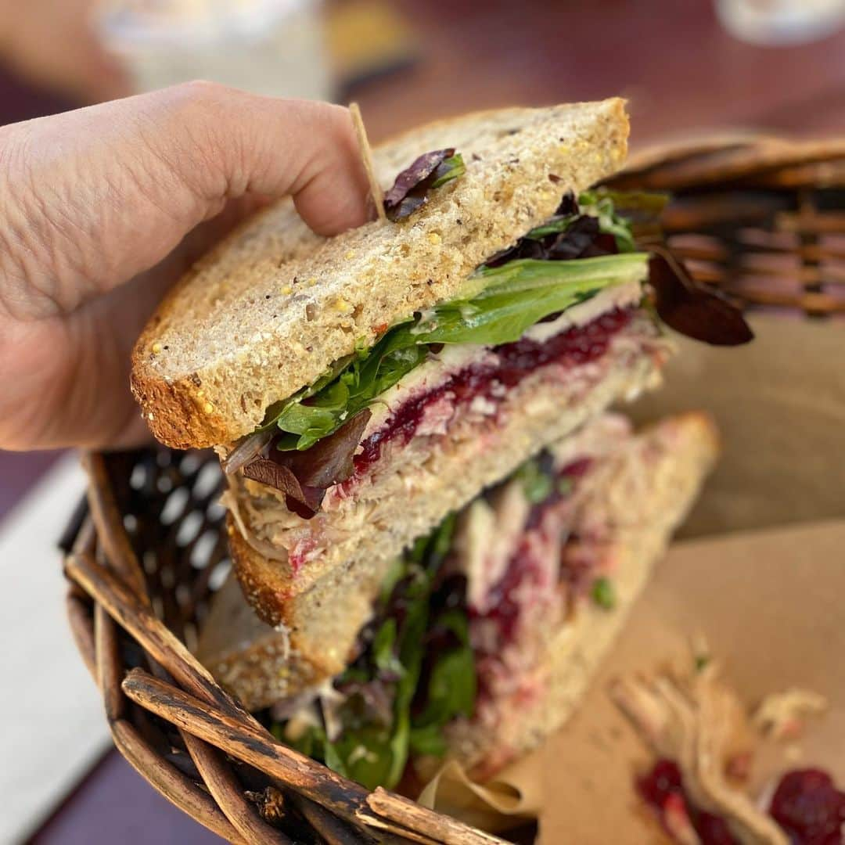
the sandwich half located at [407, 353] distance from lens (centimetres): 34
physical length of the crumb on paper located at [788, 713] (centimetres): 2
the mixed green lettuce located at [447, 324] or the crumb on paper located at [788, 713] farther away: crumb on paper
